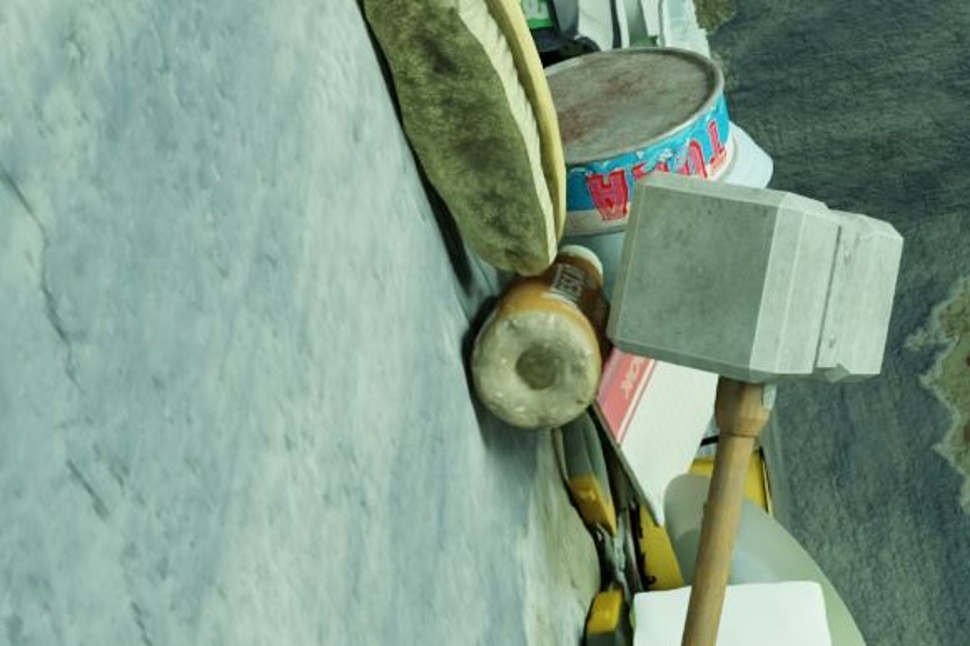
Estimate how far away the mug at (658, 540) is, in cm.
109.1
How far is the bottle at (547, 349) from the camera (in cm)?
75.4
